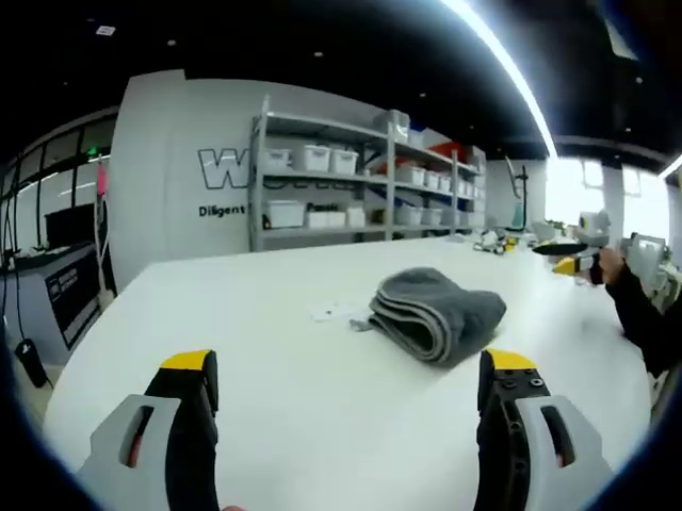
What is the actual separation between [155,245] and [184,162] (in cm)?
91.8

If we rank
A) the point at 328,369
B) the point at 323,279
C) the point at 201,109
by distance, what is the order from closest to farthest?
the point at 328,369 < the point at 323,279 < the point at 201,109

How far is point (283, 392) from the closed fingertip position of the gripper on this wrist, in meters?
0.133

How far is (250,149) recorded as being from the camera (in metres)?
2.186

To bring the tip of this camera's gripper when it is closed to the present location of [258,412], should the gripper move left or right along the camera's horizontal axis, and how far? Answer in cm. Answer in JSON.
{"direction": "left", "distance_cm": 8.0}

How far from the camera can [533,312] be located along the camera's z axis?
344 mm

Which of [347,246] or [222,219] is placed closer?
[347,246]

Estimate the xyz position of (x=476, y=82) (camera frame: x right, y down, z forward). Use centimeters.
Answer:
(181.6, -238.8, 203.9)

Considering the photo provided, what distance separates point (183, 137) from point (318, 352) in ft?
8.542

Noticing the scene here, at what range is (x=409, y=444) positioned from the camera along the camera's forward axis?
134 millimetres

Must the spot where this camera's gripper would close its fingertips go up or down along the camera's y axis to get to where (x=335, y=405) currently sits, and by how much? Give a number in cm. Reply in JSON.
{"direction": "down", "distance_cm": 9.6}

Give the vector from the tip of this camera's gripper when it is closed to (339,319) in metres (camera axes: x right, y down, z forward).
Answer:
(-0.008, 0.057, 0.240)

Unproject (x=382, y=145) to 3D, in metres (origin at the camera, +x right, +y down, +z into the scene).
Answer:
(0.476, -1.436, 2.696)

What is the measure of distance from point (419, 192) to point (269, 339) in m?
3.741

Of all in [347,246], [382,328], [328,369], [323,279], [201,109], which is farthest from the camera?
[201,109]

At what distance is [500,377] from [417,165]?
3986 millimetres

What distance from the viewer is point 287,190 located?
99.33 inches

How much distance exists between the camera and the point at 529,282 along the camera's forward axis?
52.3 cm

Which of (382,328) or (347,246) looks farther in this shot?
(347,246)

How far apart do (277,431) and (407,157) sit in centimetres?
363.0

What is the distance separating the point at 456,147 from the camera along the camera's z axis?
4126mm

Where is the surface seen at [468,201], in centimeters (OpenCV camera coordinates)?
(263.5, -114.4, 426.6)

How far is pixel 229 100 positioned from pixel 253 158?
2.727 feet

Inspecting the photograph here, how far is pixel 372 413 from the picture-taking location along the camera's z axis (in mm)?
175

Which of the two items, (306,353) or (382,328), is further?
(382,328)

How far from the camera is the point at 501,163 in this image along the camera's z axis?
4.327 m

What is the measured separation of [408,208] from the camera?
3.006 m
